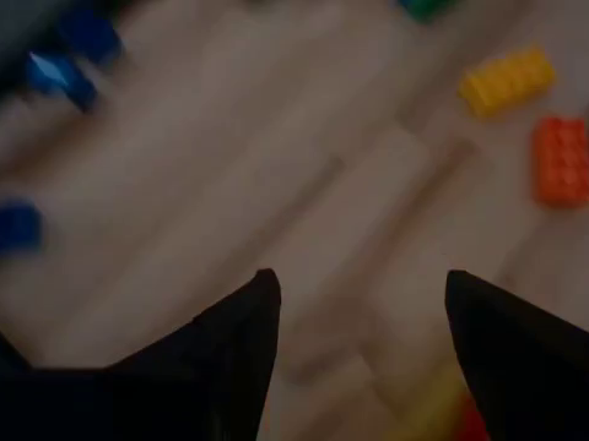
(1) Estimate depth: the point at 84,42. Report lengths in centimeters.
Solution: Around 33.2 cm
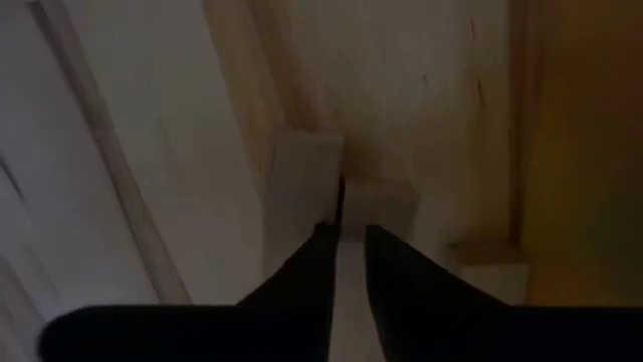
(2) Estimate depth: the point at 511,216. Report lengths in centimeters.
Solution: Around 12.5 cm
